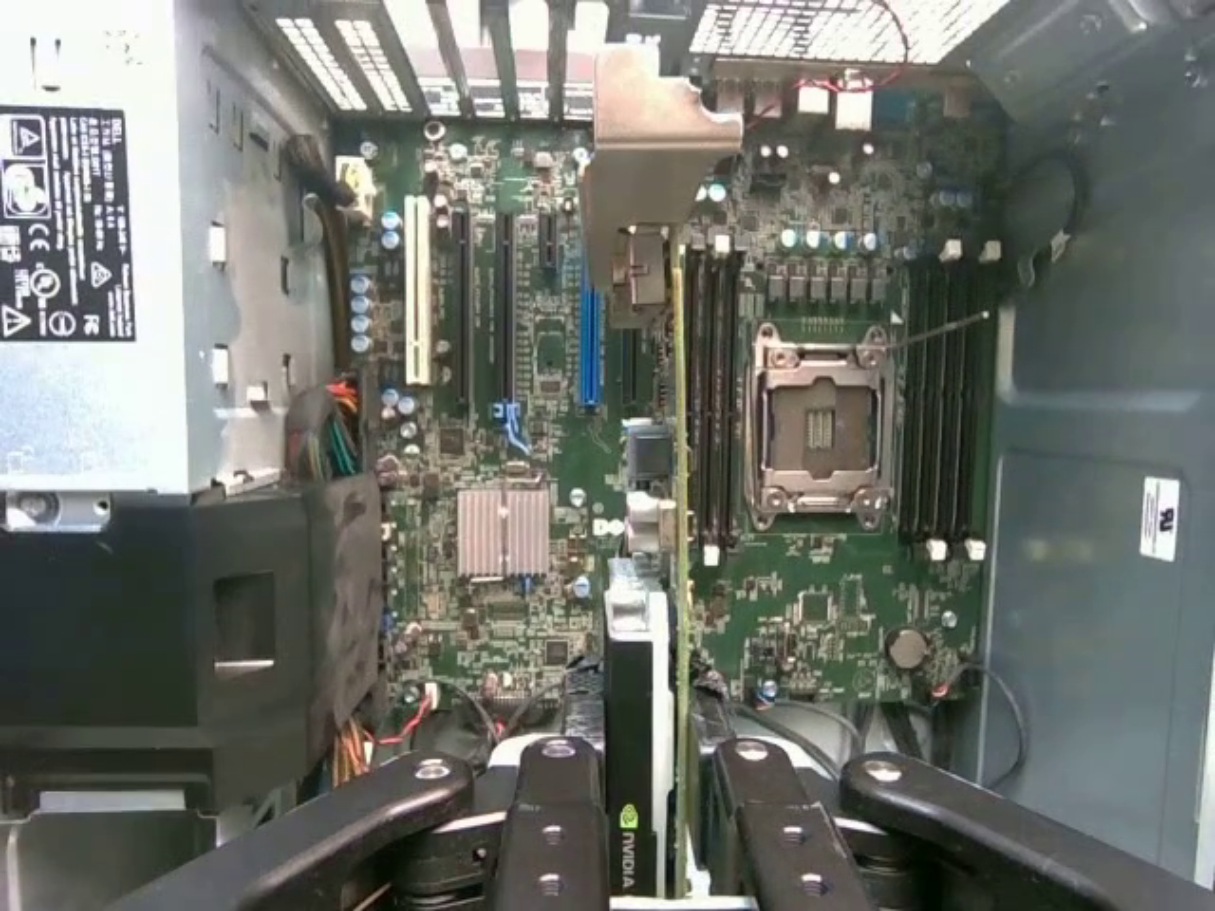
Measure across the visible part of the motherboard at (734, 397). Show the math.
True span ≈ 31.0 cm
Opposite edges: (367, 403), (989, 394)
Span in the image = sqrt((989 - 367)^2 + (403 - 394)^2) = 622 px
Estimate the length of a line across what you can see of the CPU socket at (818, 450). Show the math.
True span ≈ 8.4 cm
Opposite edges: (817, 512), (821, 344)
Span in the image = sqrt((821 - 817)^2 + (512 - 344)^2) = 168 px
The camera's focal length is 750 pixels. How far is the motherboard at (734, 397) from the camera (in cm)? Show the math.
Depth = focal length * true span / span in the image = 750 * 31.0 / 622 = 37.4 cm
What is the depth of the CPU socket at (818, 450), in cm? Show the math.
Depth = focal length * true span / span in the image = 750 * 8.4 / 168 = 37.5 cm
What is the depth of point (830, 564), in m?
0.383
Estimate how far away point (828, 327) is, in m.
0.372
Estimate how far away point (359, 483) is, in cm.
31.2
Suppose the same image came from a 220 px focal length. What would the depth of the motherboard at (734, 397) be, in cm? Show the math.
Depth = focal length * true span / span in the image = 220 * 31.0 / 622 = 11.0 cm
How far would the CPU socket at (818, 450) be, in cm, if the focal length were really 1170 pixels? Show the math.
Depth = focal length * true span / span in the image = 1170 * 8.4 / 168 = 58.5 cm
